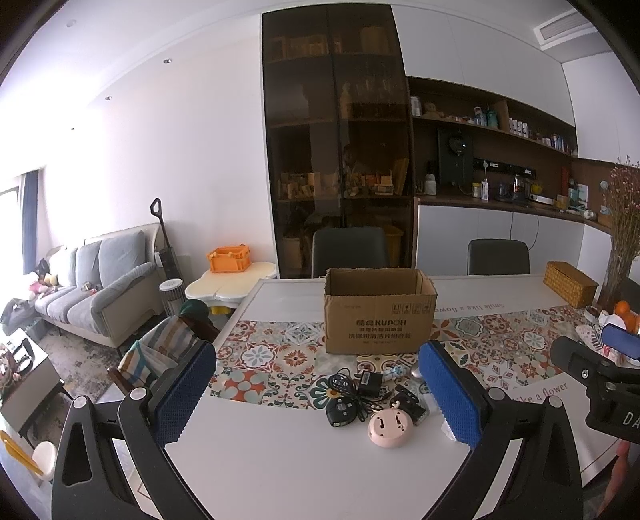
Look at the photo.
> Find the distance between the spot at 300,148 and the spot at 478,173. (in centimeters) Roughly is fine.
128 centimeters
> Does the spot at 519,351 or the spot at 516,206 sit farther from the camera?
The spot at 516,206
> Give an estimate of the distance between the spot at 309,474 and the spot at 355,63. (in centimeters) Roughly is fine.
174 centimeters
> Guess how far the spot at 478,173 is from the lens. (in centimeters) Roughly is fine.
141 centimeters
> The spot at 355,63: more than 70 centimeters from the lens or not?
Yes
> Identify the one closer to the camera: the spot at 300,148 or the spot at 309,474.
The spot at 309,474
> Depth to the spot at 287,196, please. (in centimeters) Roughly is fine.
144 centimeters
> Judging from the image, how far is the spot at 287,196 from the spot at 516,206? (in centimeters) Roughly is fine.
148 centimeters
